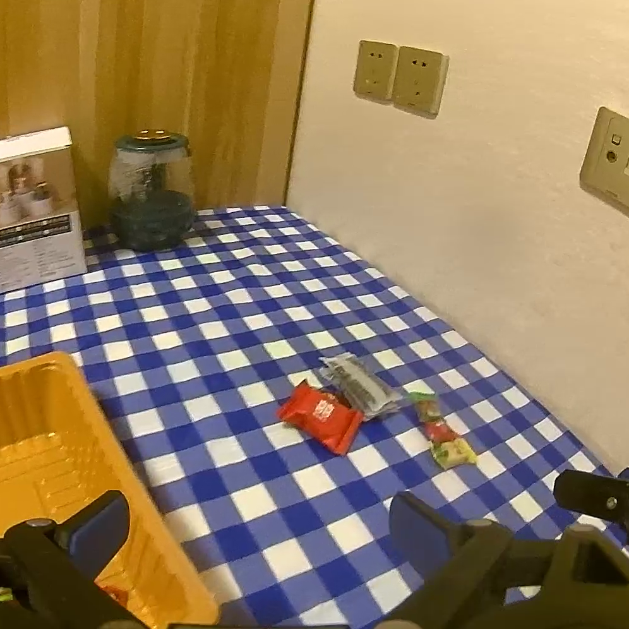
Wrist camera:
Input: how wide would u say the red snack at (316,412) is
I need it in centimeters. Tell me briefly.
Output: The true width of the red snack at (316,412) is 4.1 centimeters.
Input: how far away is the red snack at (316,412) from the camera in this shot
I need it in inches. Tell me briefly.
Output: The camera sees the red snack at (316,412) at a depth of 15.9 inches.
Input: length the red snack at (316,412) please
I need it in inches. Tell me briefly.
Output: In real life, the red snack at (316,412) is about 2.6 inches long.
